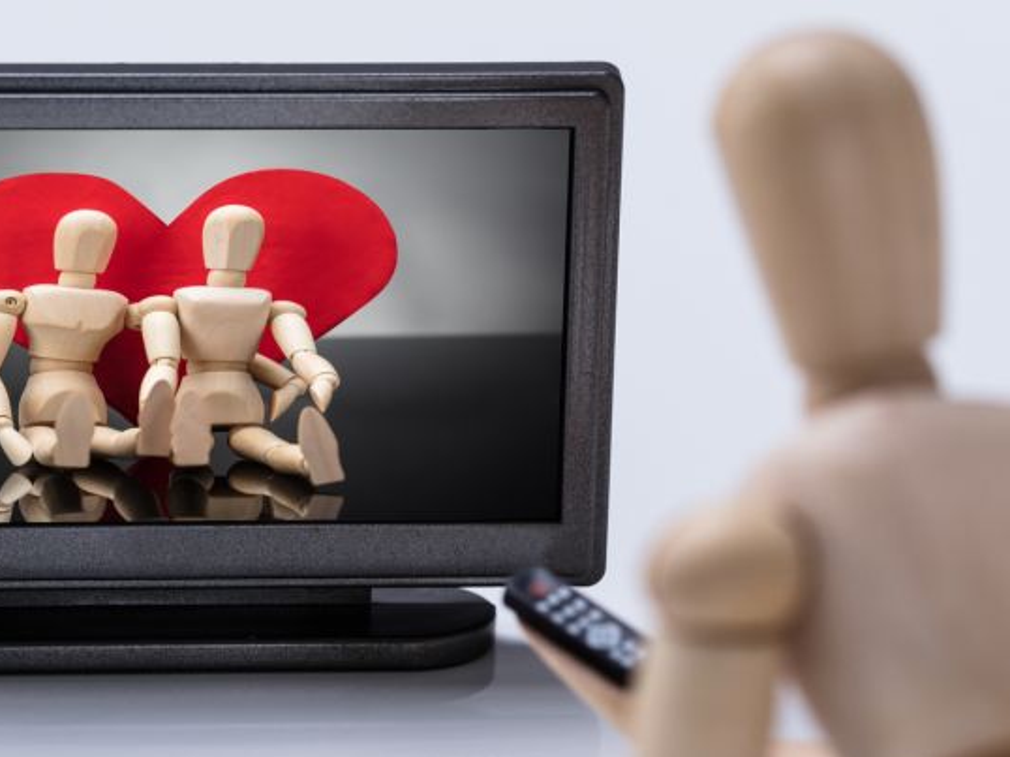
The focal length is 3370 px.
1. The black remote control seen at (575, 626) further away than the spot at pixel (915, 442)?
Yes
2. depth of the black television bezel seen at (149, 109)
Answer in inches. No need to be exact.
16 in
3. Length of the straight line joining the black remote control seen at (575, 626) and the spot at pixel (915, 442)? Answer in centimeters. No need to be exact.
8 cm
